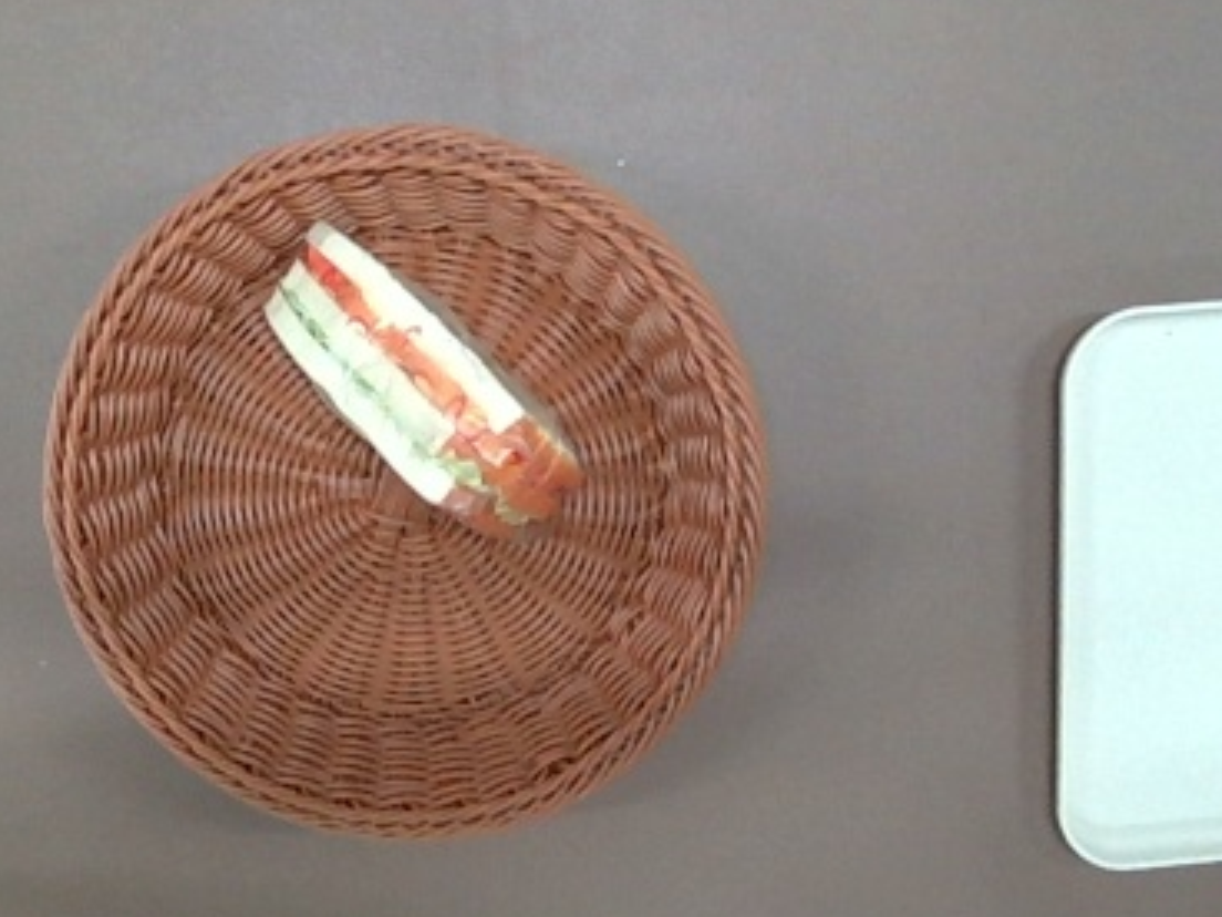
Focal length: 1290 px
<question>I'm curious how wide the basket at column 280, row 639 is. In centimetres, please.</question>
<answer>29</answer>
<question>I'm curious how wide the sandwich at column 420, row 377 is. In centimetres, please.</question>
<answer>5</answer>
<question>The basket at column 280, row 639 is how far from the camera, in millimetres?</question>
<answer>578</answer>
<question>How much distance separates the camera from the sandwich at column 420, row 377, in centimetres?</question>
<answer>46</answer>
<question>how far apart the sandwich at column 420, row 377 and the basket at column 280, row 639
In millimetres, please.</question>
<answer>170</answer>
